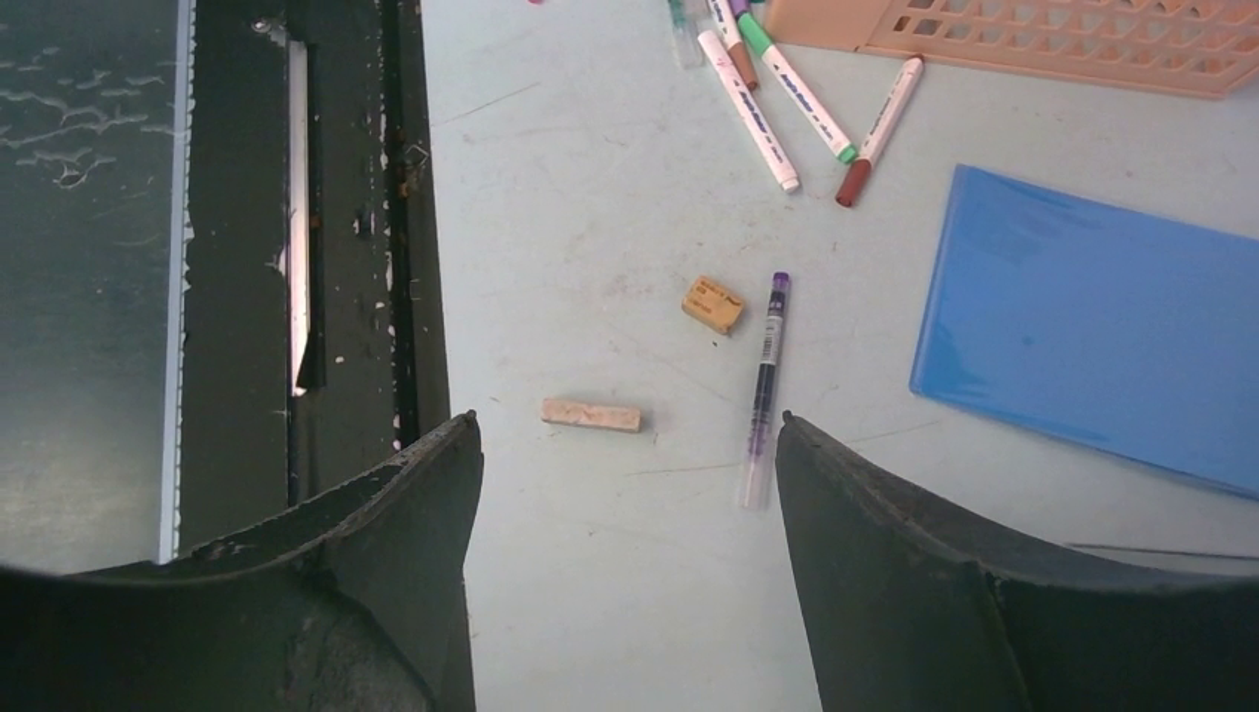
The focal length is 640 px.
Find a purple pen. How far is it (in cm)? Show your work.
Location: (753, 496)
Opposite edges: (752, 507), (786, 273)
Size in the image = √((786 - 752)² + (507 - 273)²) = 236 px
Actual size ≈ 14.0 cm
Depth = focal length · actual size / size in the image = 640 · 14.0 / 236 = 38.0 cm
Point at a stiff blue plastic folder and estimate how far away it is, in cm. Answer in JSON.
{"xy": [1090, 334], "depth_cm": 38.8}
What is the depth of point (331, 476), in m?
0.352
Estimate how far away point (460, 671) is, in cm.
33.6
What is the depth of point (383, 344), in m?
0.371
